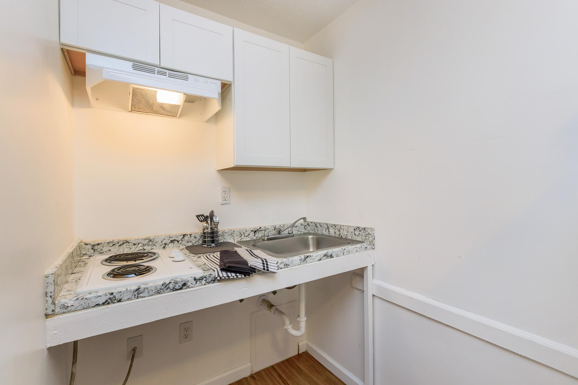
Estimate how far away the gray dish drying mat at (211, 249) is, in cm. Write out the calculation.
Edges: (187, 250), (235, 245)
True size ≈ 28.8 cm
Size in pixels = sqrt((235 - 187)^2 + (250 - 245)^2) = 48 px
Focal length ≈ 260 px
Distance from the camera = focal length * true size / size in pixels = 260 * 28.8 / 48 = 156.0 cm
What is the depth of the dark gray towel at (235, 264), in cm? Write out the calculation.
Edges: (219, 262), (255, 269)
True size ≈ 16.2 cm
Size in pixels = sqrt((255 - 219)^2 + (269 - 262)^2) = 37 px
Distance from the camera = focal length * true size / size in pixels = 260 * 16.2 / 37 = 113.8 cm
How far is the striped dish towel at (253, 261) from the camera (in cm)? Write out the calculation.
Edges: (234, 249), (277, 262)
True size ≈ 21.1 cm
Size in pixels = sqrt((277 - 234)^2 + (262 - 249)^2) = 45 px
Distance from the camera = focal length * true size / size in pixels = 260 * 21.1 / 45 = 121.9 cm
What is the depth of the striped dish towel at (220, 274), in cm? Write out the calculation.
Edges: (201, 256), (245, 276)
True size ≈ 22.1 cm
Size in pixels = sqrt((245 - 201)^2 + (276 - 256)^2) = 48 px
Distance from the camera = focal length * true size / size in pixels = 260 * 22.1 / 48 = 119.7 cm
